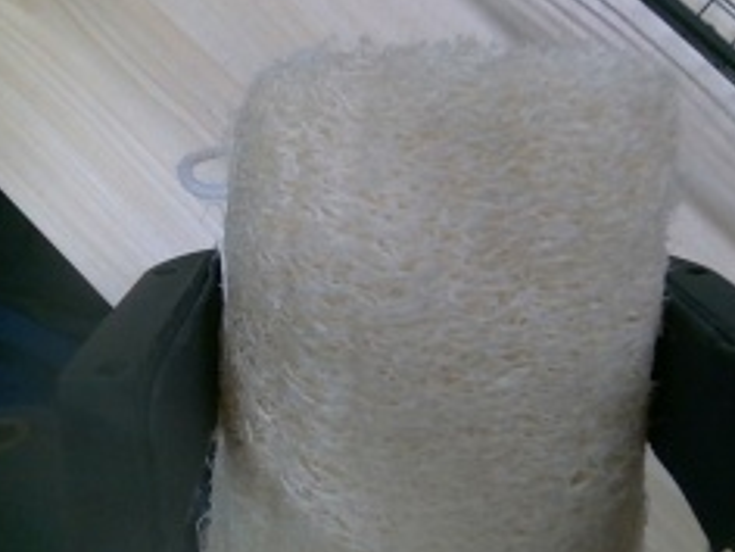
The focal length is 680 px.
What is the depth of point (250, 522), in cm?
8.5
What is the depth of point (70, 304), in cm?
37.5
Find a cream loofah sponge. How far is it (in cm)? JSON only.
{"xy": [450, 185], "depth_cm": 7.2}
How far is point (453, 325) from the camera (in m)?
0.074
